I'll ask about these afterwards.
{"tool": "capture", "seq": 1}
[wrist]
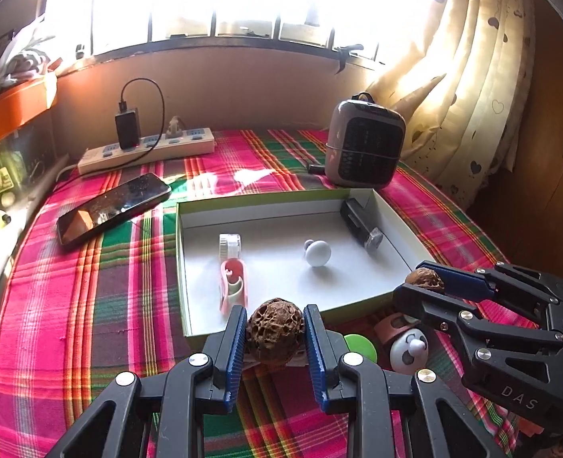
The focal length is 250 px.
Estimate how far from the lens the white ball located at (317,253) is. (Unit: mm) about 227 mm
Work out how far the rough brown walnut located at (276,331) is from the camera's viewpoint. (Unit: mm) about 97 mm
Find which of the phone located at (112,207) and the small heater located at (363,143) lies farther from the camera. the small heater
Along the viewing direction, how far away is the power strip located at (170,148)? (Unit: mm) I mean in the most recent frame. about 373 mm
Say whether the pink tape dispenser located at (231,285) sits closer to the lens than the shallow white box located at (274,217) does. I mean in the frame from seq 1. yep
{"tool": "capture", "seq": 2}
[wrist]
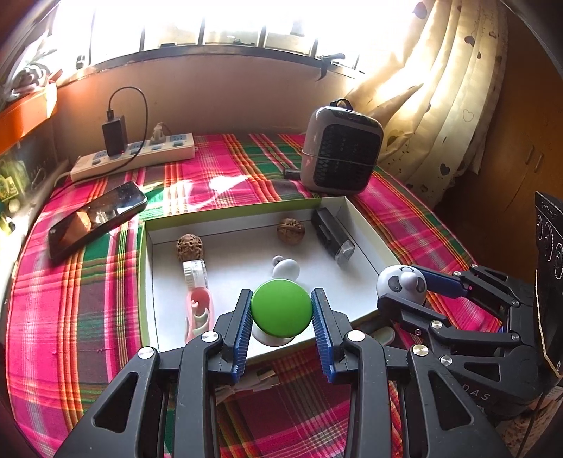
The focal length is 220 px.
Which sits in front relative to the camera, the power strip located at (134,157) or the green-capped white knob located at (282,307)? the green-capped white knob
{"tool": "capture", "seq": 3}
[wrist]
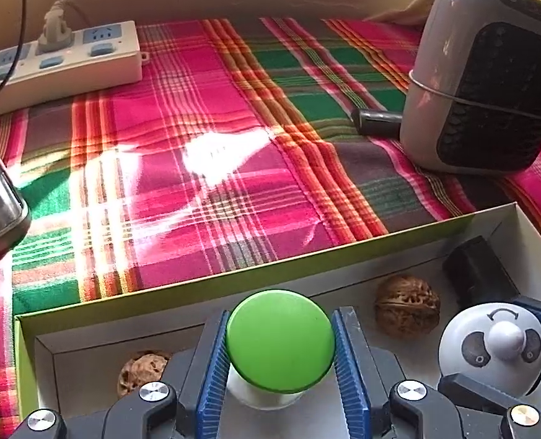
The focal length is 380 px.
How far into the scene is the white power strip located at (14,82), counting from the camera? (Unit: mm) about 221 mm
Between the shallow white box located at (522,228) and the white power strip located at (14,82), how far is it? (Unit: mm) about 344 mm
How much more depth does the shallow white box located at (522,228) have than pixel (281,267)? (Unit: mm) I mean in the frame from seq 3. about 36 mm
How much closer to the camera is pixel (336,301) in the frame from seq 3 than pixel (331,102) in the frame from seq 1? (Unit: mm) 396 mm
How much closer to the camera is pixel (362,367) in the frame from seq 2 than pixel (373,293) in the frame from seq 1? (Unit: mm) 162 mm
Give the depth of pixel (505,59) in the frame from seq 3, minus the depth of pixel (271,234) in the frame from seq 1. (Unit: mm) -96 mm
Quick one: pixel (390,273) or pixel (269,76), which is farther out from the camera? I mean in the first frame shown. pixel (269,76)
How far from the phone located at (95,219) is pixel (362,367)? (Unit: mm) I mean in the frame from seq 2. about 304 mm
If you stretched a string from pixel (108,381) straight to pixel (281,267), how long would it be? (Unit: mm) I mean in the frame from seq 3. about 83 mm
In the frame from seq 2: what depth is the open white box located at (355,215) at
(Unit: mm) about 255 mm
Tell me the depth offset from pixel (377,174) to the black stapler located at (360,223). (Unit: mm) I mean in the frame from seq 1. about -87 mm
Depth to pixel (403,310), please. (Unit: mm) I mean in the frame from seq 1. about 129 mm
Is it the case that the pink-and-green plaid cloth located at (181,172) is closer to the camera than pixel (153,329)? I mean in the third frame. nope
